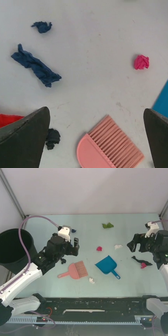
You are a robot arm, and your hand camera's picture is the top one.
If I wanted my jaws lined up with the black wad seen at 52,138, how far would I slide sideways? Roughly is fine.
Answer:
left: 9 cm
After a 36 cm push forward along its pointing axis, is the end effector still shy of the long twisted blue scrap seen at 35,65? Yes or no?
Answer:
no
How far are the fingers' ends from the smaller blue wad seen at 42,26? Roughly is fine.
Answer:
approx. 35 cm
Checking alignment with the long twisted blue scrap seen at 35,65: does the arm go left or right?
Answer:
left
